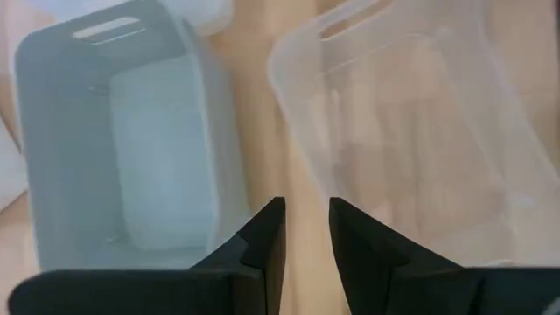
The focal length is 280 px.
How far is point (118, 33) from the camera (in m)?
0.214
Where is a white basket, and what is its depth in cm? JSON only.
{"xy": [413, 130], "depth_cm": 24.5}
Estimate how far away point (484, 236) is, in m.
0.235
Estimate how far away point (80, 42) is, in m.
0.216
